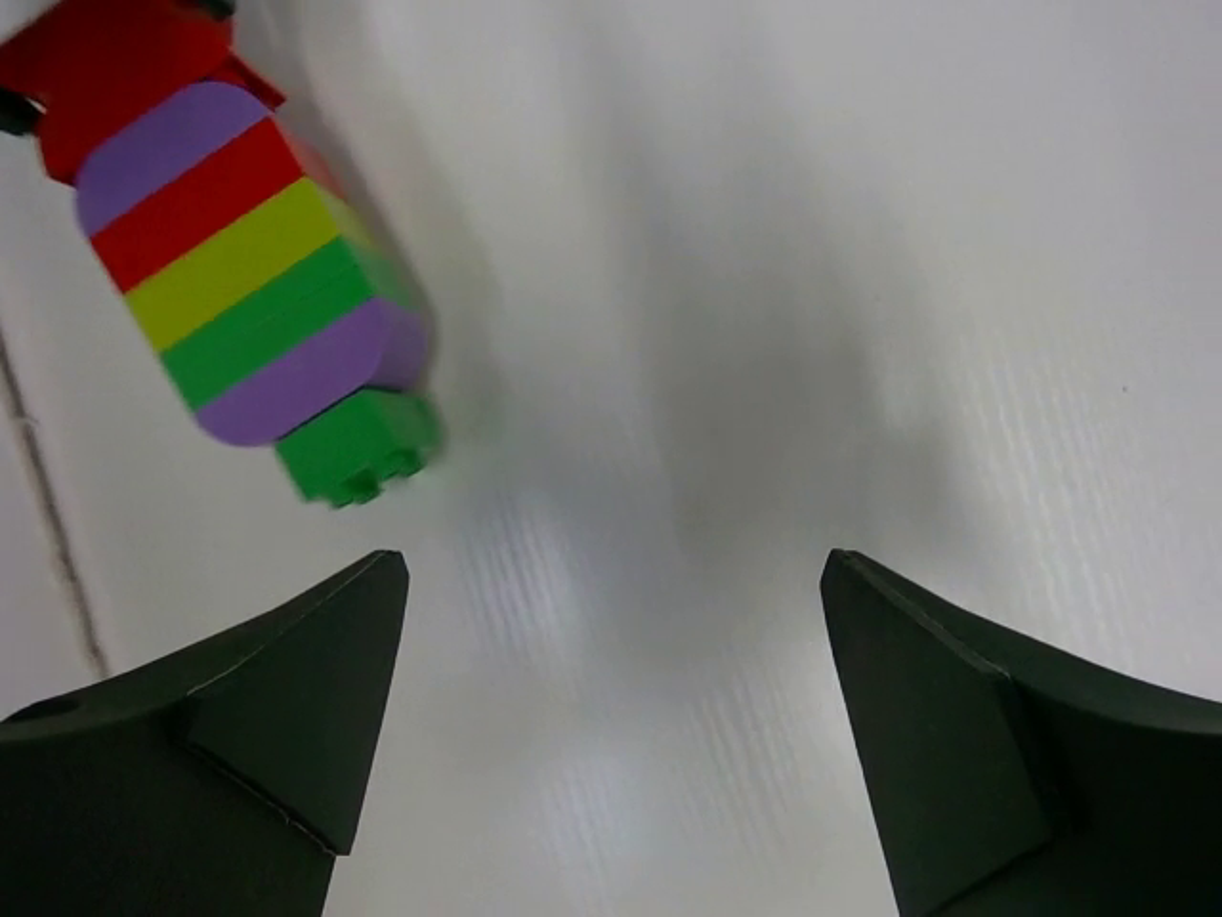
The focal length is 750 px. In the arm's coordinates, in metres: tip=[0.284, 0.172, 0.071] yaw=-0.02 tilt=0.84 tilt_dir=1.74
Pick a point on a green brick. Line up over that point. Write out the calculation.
Green brick: pixel (375, 438)
Where the gripper would land: (673, 527)
Offset right in the picture ~ -0.078 m
Offset up in the picture ~ 0.028 m
Picture right, in the arm's axes = (cos(yaw), sin(yaw)) = (cos(-0.02), sin(-0.02)) = (1.000, -0.020)
Picture up, in the arm's axes = (-sin(yaw), cos(yaw)) = (0.020, 1.000)
Move = offset right * picture right + offset up * picture up = -0.078 * (1.000, -0.020) + 0.028 * (0.020, 1.000) = (-0.077, 0.030) m
Goal = tip + move = (0.284, 0.172) + (-0.077, 0.030) = (0.207, 0.202) m
Length of the move = sqrt((-0.077)**2 + 0.030**2) = 0.083 m
Already lined up (within 0.02 m)? 0.083 >= 0.02, so no
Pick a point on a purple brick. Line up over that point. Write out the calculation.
Purple brick: pixel (375, 348)
Where the gripper would land: (673, 527)
Offset right in the picture ~ -0.076 m
Offset up in the picture ~ 0.052 m
Picture right, in the arm's axes = (cos(yaw), sin(yaw)) = (cos(-0.02), sin(-0.02)) = (1.000, -0.020)
Picture up, in the arm's axes = (-sin(yaw), cos(yaw)) = (0.020, 1.000)
Move = offset right * picture right + offset up * picture up = -0.076 * (1.000, -0.020) + 0.052 * (0.020, 1.000) = (-0.075, 0.054) m
Goal = tip + move = (0.284, 0.172) + (-0.075, 0.054) = (0.209, 0.226) m
Length of the move = sqrt((-0.075)**2 + 0.054**2) = 0.092 m
Already lined up (within 0.02 m)? 0.092 >= 0.02, so no
